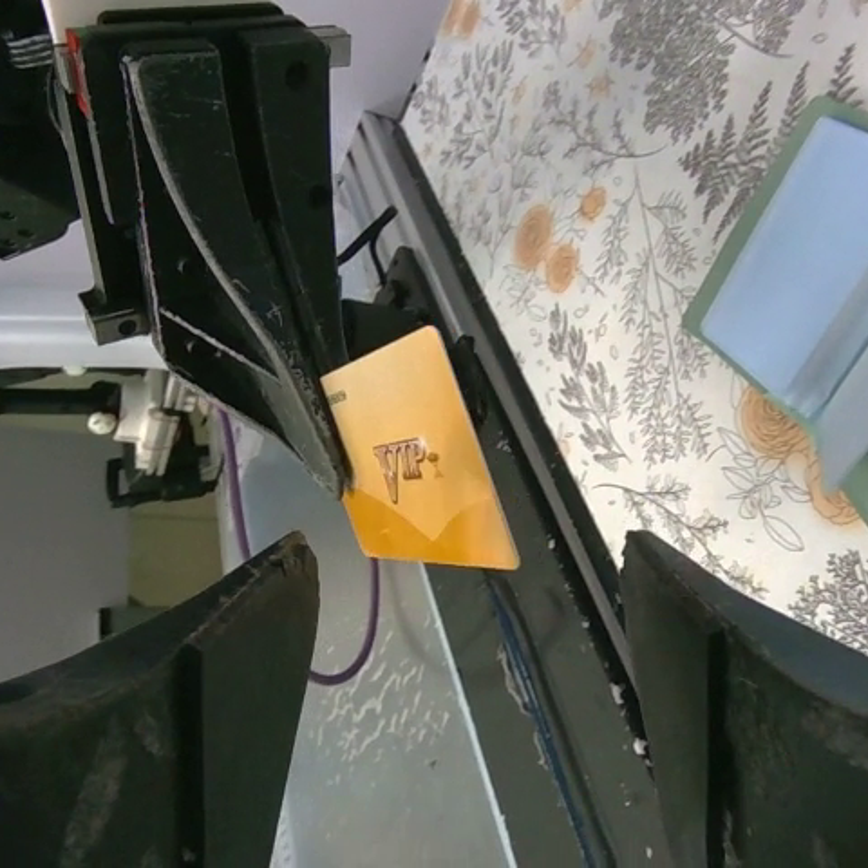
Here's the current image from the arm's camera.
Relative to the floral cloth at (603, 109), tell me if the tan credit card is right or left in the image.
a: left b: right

a

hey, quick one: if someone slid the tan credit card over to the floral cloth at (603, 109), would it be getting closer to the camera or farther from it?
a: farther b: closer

a

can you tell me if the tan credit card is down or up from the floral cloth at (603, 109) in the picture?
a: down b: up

a

